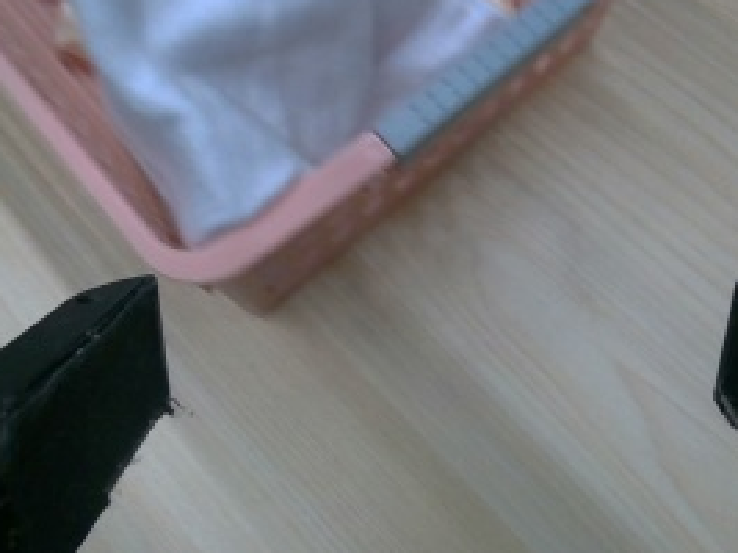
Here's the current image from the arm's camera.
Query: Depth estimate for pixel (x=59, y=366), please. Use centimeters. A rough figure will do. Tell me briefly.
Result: Pixel (x=59, y=366) is at a depth of 7 cm.
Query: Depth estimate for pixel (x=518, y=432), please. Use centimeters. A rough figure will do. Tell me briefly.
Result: Pixel (x=518, y=432) is at a depth of 21 cm.
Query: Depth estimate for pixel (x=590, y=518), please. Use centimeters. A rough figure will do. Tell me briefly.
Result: Pixel (x=590, y=518) is at a depth of 20 cm.
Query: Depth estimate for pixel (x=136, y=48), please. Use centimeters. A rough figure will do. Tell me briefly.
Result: Pixel (x=136, y=48) is at a depth of 19 cm.
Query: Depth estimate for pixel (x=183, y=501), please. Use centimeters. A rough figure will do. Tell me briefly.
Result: Pixel (x=183, y=501) is at a depth of 21 cm.
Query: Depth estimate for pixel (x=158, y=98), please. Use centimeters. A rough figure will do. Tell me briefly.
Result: Pixel (x=158, y=98) is at a depth of 19 cm.
